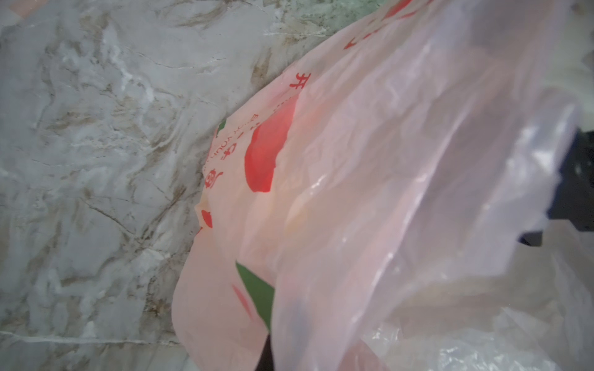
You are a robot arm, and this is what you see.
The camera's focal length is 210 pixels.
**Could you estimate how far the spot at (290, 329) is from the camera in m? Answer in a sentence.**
The spot at (290, 329) has a depth from the camera of 0.073 m.

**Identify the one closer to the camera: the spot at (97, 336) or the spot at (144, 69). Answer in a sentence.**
Of the spot at (144, 69) and the spot at (97, 336), the one nearer the lens is the spot at (97, 336).

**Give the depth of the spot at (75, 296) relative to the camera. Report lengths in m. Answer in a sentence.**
Looking through the camera, the spot at (75, 296) is about 0.242 m away.

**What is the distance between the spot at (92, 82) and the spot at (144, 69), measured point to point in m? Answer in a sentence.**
Going straight from the spot at (92, 82) to the spot at (144, 69) covers 0.073 m.

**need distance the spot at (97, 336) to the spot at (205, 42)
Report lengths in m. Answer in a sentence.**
The distance of the spot at (97, 336) from the spot at (205, 42) is about 0.369 m.

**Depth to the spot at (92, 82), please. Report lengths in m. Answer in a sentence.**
The estimated depth of the spot at (92, 82) from the camera is 0.288 m.

